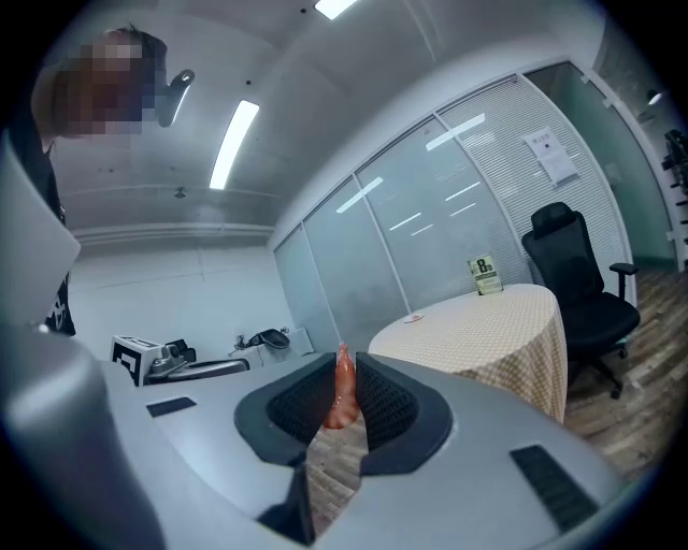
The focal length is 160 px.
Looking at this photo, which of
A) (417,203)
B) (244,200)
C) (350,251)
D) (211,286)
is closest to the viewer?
(417,203)

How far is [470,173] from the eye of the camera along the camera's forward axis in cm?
103.2

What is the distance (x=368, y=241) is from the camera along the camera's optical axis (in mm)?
1743

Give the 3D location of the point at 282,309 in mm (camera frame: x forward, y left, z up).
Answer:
(2837, 1158, -672)

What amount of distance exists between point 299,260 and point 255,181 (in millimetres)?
1713

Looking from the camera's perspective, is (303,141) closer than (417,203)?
No

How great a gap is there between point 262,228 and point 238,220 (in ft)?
1.823

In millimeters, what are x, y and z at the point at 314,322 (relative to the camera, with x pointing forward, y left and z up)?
(2468, 483, -777)

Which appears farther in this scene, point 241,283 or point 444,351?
point 241,283

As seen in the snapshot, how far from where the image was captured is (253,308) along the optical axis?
2.541 m

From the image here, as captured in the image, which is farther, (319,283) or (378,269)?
(319,283)

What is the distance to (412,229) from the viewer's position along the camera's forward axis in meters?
1.431

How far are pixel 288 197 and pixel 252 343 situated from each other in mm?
2395

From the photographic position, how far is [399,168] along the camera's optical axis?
140.9 cm

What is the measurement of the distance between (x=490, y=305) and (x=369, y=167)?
171.0cm

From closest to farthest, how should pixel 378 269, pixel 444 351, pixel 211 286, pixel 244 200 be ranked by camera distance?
pixel 444 351 → pixel 378 269 → pixel 211 286 → pixel 244 200

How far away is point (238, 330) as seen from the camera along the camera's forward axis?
90.12 inches

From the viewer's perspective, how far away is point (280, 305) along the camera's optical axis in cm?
283.2

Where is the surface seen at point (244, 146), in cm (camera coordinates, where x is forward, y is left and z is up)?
(182.7, 150.3, 190.0)

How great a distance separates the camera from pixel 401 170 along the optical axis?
139.8 cm

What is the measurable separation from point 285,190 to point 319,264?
1508 mm

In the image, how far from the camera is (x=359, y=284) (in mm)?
1876

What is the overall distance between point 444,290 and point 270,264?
2874 millimetres
